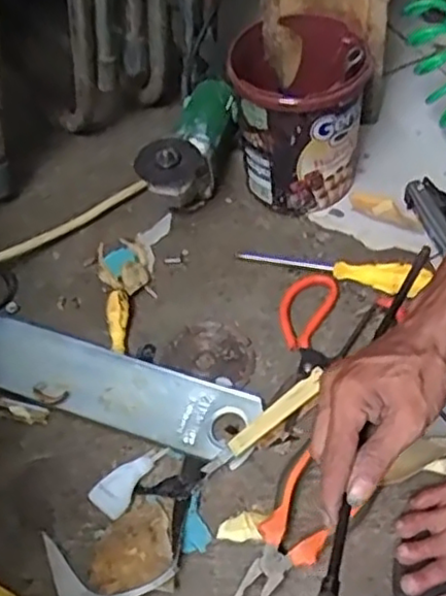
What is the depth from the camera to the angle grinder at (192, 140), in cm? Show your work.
Edge pixels: (234, 93), (149, 190)
Actual size parallel to the image plane ~ 15.0 cm
Apparent size = sqrt((234 - 149)**2 + (190 - 93)**2) = 129 px
Focal length ~ 690 px
Distance = focal length * actual size / apparent size = 690 * 15.0 / 129 = 80.2 cm
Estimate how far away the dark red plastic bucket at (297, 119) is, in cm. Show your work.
Edge pixels: (299, 15), (299, 215)
Actual size parallel to the image plane ~ 22.5 cm
Apparent size = 215 - 15 = 200 px
Distance = focal length * actual size / apparent size = 690 * 22.5 / 200 = 77.6 cm
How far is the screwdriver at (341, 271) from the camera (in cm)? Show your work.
Edge pixels: (238, 259), (433, 272)
Actual size parallel to the image plane ~ 21.0 cm
Apparent size = sqrt((433 - 238)**2 + (272 - 259)**2) = 195 px
Distance = focal length * actual size / apparent size = 690 * 21.0 / 195 = 74.3 cm
